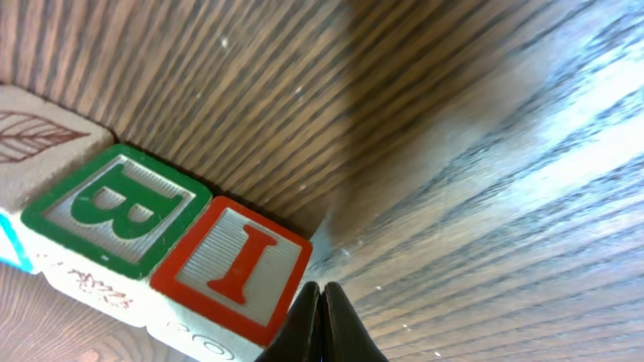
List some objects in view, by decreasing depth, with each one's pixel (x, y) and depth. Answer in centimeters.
wooden letter block: [41, 142], 8.2 cm
wooden letter block: [112, 221], 7.7 cm
wooden letter block: [226, 289], 7.7 cm

